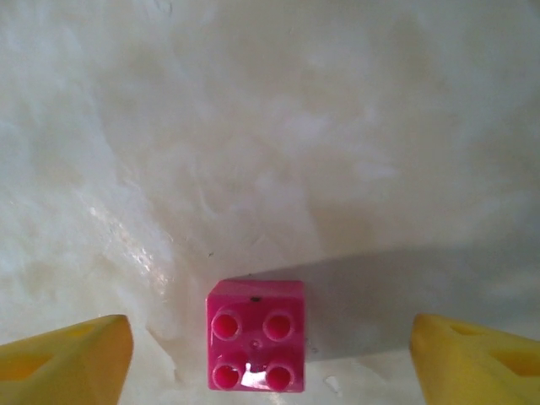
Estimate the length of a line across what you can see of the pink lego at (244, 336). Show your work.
Actual size ≈ 3.0 cm
Edges: (207, 336), (304, 336)
Size in pixels = 304 - 207 = 97 px
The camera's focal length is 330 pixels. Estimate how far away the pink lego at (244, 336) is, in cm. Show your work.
Depth = focal length × actual size / size in pixels = 330 × 3.0 / 97 = 10.2 cm
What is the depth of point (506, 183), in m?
0.116
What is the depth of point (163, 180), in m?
0.125
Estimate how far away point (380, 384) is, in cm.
12.2
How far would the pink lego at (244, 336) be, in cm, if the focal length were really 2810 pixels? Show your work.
Depth = focal length × actual size / size in pixels = 2810 × 3.0 / 97 = 86.9 cm
